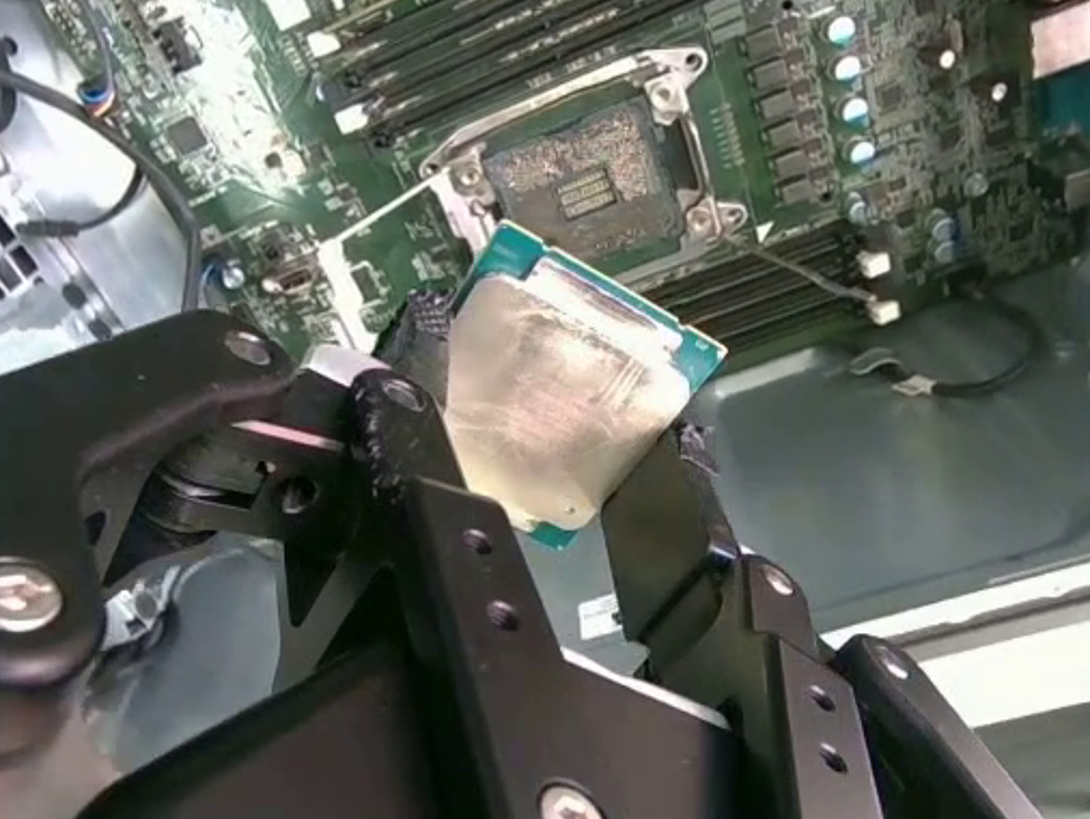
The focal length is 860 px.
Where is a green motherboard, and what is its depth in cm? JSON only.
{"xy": [729, 121], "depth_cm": 28.9}
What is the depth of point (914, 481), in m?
0.27
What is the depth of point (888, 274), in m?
0.30
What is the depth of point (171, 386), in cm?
9.1
